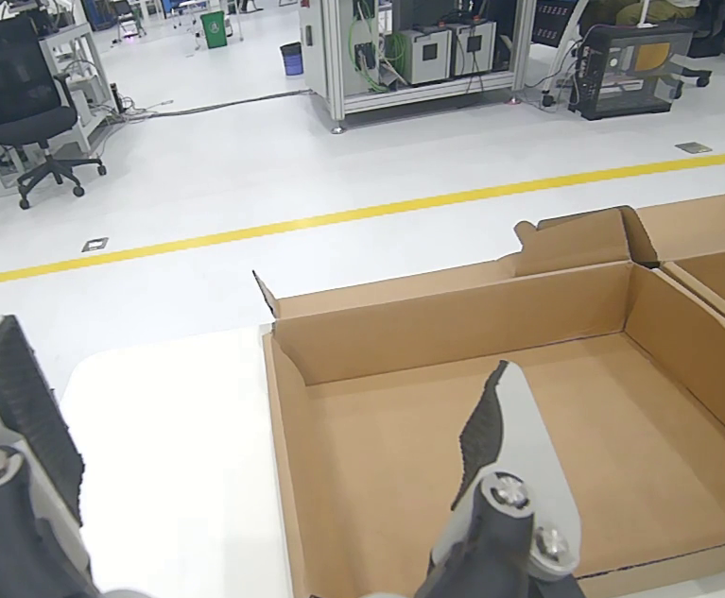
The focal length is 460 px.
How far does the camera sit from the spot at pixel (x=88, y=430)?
Estimated at 0.37 meters.
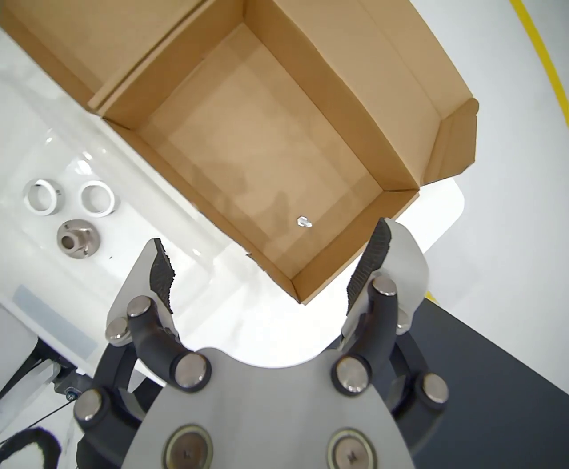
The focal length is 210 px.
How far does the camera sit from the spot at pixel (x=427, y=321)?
Estimated at 0.86 meters.
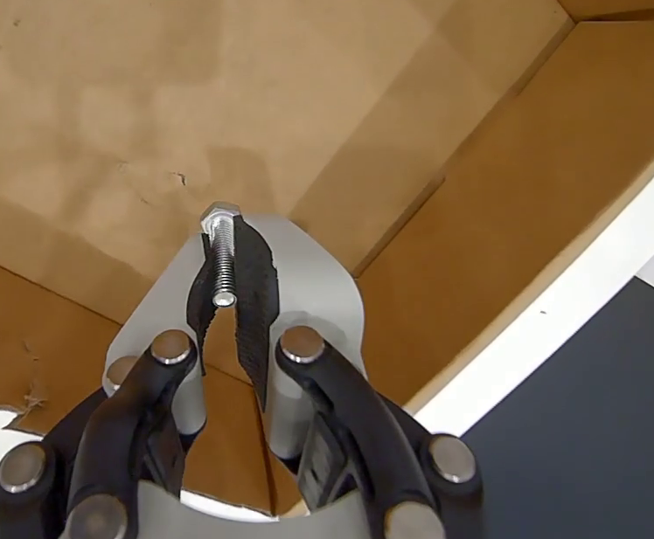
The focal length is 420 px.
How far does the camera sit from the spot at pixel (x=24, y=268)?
Estimated at 0.14 meters.
